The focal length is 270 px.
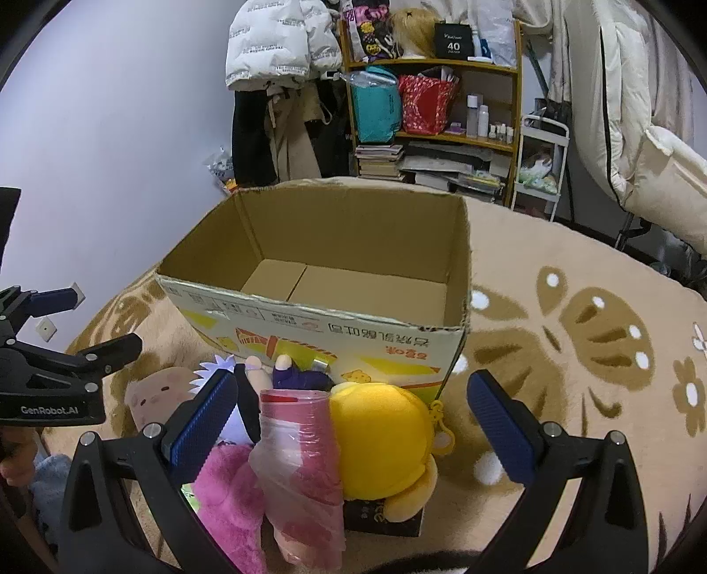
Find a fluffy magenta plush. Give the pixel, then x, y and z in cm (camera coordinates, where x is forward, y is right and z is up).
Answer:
[230,495], at (11.7, -7.3, -12.0)

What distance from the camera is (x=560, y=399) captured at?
18.1 cm

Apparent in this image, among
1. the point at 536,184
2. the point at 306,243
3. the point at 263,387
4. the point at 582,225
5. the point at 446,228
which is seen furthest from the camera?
the point at 582,225

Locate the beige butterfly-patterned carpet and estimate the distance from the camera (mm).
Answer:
[574, 353], 207 mm

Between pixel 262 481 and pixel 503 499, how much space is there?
170mm

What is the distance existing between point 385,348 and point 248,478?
11.6 cm

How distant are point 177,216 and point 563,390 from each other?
1379 millimetres

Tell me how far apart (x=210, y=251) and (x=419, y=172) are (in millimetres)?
1018

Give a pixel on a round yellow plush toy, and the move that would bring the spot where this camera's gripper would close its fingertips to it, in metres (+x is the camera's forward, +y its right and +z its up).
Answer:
(380, 442), offset (0.016, 0.016, -0.053)

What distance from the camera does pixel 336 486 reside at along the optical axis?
0.12m

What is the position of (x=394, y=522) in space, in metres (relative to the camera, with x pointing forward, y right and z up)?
(0.127, 0.027, -0.148)

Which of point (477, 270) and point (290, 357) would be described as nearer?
point (290, 357)

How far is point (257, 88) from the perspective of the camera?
728mm

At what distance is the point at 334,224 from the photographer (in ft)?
0.90

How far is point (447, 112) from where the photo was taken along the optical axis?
2.833 ft

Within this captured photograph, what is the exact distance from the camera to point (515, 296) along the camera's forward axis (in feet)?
0.90

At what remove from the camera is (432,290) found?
0.935 ft

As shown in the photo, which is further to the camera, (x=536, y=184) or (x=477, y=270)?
(x=536, y=184)

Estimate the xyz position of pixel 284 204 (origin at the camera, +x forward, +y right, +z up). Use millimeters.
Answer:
(273, -72, 94)

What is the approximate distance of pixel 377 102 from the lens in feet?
2.79
